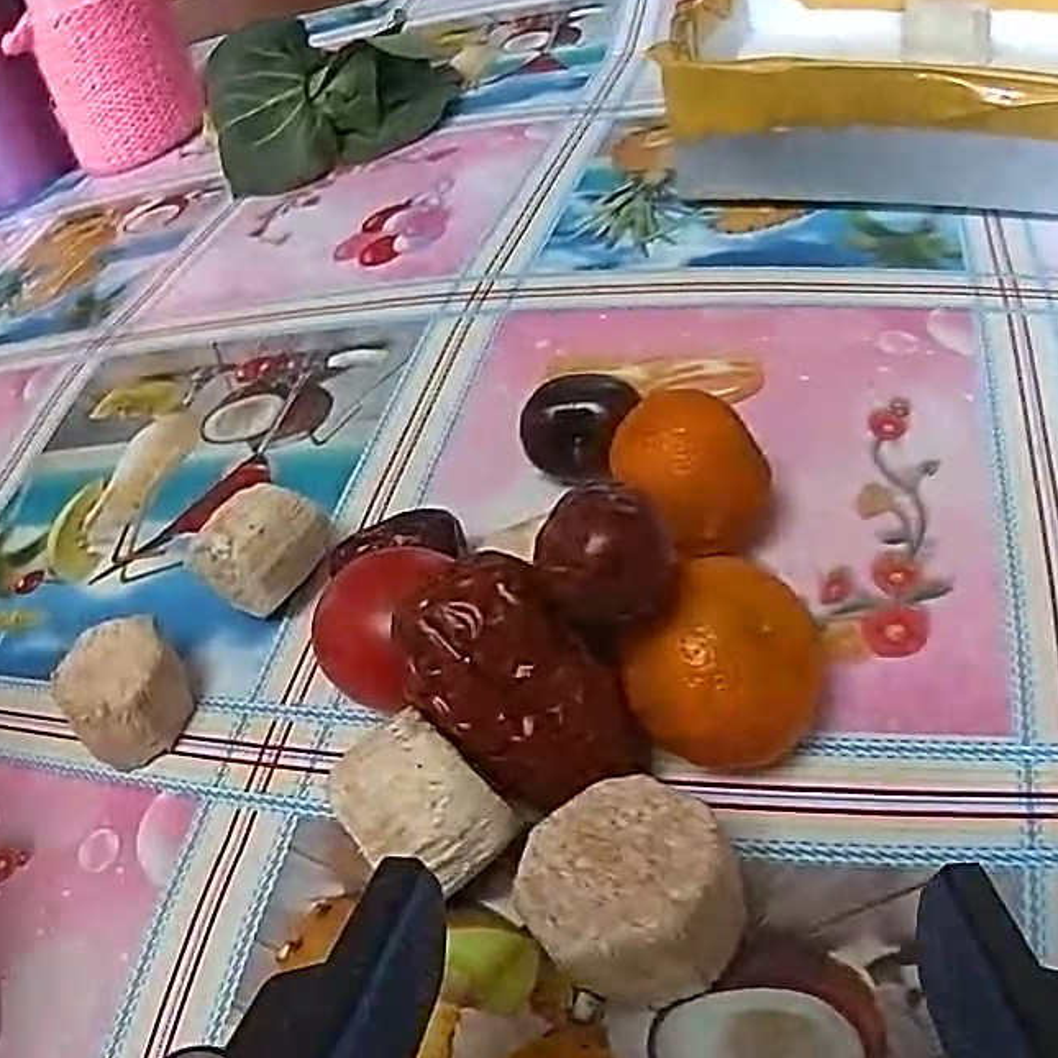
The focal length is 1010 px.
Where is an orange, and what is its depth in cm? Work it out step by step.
Location: (722, 678)
Opposite edges: (665, 750), (790, 590)
Apparent span = √((790 − 665)² + (750 − 590)²) = 203 px
Real span ≈ 3.2 cm
Depth = focal length × real span ÷ apparent span = 1010 × 3.2 ÷ 203 = 15.9 cm
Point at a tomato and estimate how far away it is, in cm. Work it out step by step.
Location: (358, 656)
Opposite edges: (345, 694), (396, 547)
Apparent span = √((396 − 345)² + (694 − 547)²) = 156 px
Real span ≈ 2.7 cm
Depth = focal length × real span ÷ apparent span = 1010 × 2.7 ÷ 156 = 17.5 cm
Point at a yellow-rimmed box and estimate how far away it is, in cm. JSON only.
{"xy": [804, 71], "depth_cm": 24.8}
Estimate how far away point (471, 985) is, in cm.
14.6
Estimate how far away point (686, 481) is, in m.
0.180
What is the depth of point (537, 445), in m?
0.209
